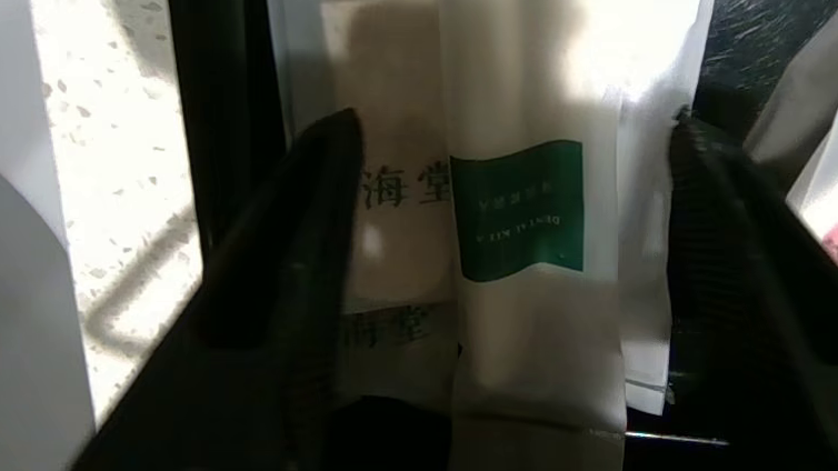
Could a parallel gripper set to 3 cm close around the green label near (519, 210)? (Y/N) Y.
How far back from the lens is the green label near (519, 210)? 9.1 cm.
